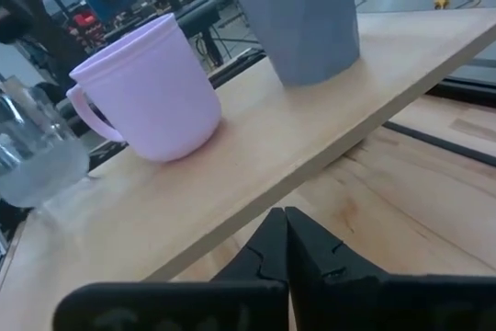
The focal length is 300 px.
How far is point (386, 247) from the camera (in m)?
0.269
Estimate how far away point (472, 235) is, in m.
0.245
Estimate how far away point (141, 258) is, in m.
0.172
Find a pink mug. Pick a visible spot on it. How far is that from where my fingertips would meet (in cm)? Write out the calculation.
Where the fingertips would meet: pixel (280, 217), depth ≈ 10.9 cm
Pink mug: pixel (141, 78), depth ≈ 19.7 cm
Ahead = object depth − fingertip depth = 19.7 − 10.9 = 8.8 cm
Right of the fingertips ≈ -8.4 cm
Down from the fingertips ≈ -7.7 cm
Total distance = √(ahead² + right² + down²) = √(8.8² + (-8.4)² + (-7.7)²) = 14.4 cm
